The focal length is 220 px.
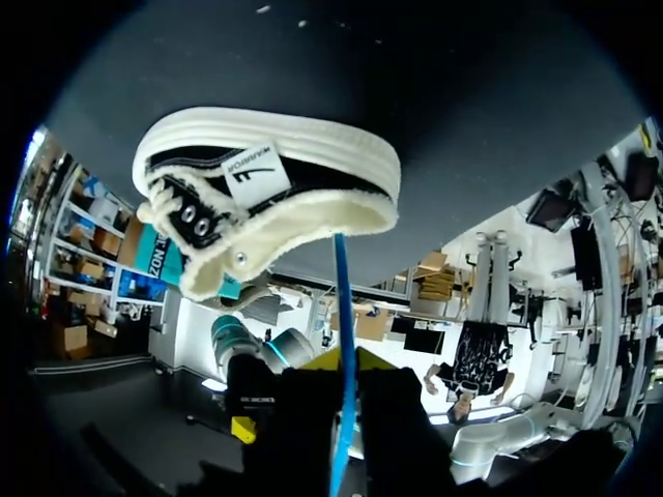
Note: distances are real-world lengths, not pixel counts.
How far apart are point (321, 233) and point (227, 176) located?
0.092 meters

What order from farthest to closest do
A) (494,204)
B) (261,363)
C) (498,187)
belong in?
(261,363)
(494,204)
(498,187)

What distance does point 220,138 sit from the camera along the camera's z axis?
108 millimetres

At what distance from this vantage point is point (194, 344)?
10.456ft

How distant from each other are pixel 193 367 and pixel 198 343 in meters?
0.580

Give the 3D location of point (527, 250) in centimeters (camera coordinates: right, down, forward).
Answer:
(185.4, -15.2, 162.9)

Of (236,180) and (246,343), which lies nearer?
(236,180)

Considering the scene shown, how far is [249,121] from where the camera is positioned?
112mm

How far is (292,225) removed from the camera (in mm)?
181

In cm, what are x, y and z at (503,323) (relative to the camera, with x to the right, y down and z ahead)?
(122.6, 45.3, 131.0)

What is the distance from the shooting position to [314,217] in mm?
181

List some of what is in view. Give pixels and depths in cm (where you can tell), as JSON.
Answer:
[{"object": "shoe", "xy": [270, 191], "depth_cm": 11.5}, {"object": "insole", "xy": [342, 312]}]

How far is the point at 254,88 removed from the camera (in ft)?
0.304

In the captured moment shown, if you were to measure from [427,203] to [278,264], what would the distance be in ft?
1.936

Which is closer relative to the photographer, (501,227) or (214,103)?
(214,103)

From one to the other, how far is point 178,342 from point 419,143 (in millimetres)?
4733

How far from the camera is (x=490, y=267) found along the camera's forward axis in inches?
62.01

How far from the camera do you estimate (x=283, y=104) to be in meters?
0.107
